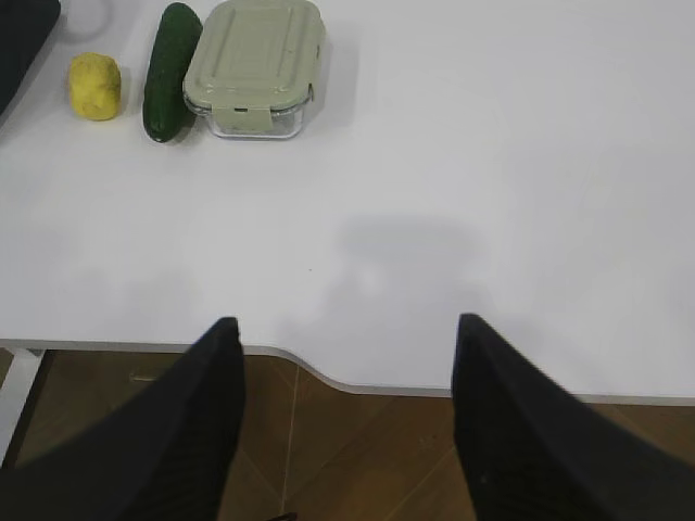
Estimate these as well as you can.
1. What side-to-side motion aligns the claw with the lemon located at [93, 86]? Measure in centimetres. Tell me briefly.
For the lemon located at [93, 86]: 20.6 centimetres to the left.
2. Along the approach direction, how far is the lemon located at [93, 86] past the fingertips? Measure in centimetres. Tell me briefly.
About 37.6 centimetres along the axis.
3. I need to point straight at the lunch box located at [257, 65]. How much left/right, how much up/down? Measure in centimetres. Tell me briefly.
Correction is 6.3 centimetres to the left and 2.3 centimetres up.
4. Gripper-frame vertical error to the lemon located at [93, 86]? Measure in centimetres. Tell me briefly.
About 0.4 centimetres up.
